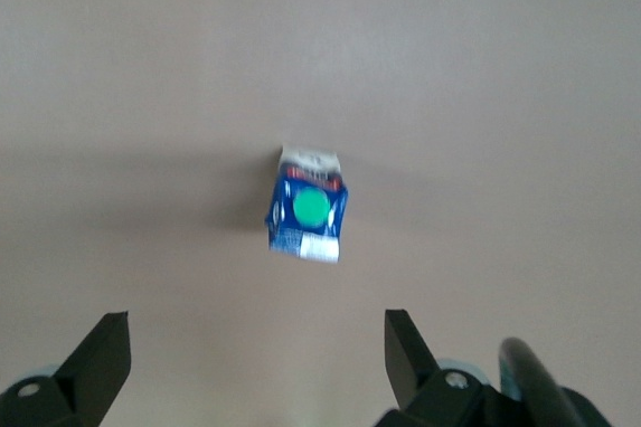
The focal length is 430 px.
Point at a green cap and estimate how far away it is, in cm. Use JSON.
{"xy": [311, 203], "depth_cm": 42.2}
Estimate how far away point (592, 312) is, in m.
0.638
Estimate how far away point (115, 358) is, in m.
0.138
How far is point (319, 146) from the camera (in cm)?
60.1
